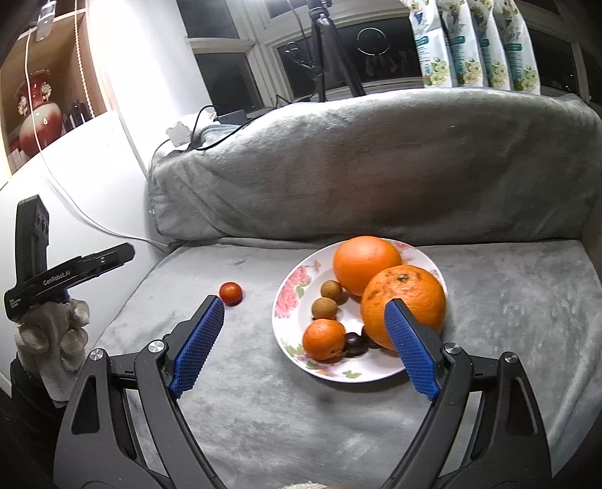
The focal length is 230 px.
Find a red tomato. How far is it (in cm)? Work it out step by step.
Position in the image: (230, 292)
Edge pixels: (223, 283), (238, 303)
Size in pixels = sqrt((238 - 223)^2 + (303 - 283)^2) = 25 px
Actual size: about 3.4 cm
Depth = focal length * actual size / size in pixels = 230 * 3.4 / 25 = 31.3 cm
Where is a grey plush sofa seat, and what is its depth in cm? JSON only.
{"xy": [488, 179], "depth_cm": 19.7}
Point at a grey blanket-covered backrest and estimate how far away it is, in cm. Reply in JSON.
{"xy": [418, 167], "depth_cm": 22.4}
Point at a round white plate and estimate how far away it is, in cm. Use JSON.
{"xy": [300, 289], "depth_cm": 26.4}
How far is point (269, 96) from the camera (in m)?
0.911
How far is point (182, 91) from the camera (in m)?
0.497
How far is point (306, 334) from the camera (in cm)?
18.2
